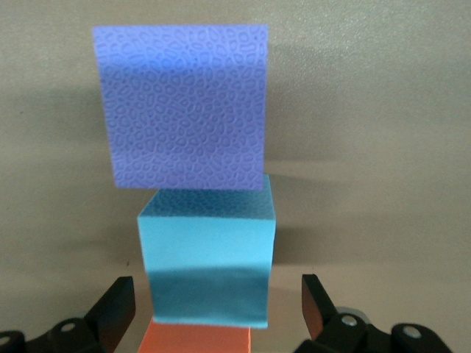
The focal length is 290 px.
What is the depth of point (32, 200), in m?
0.19
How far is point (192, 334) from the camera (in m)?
0.16
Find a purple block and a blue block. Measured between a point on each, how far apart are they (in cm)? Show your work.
Purple block: at (185, 103), depth ≈ 9.7 cm
Blue block: at (207, 257), depth ≈ 12.7 cm
Offset in the image plane ≈ 6.1 cm
Depth offset = 12.7 − 9.7 = 3.0 cm
Total distance = √(offset in the image plane² + depth offset²) = √(6.1² + 3.0²) = 6.8 cm
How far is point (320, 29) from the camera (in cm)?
14.4
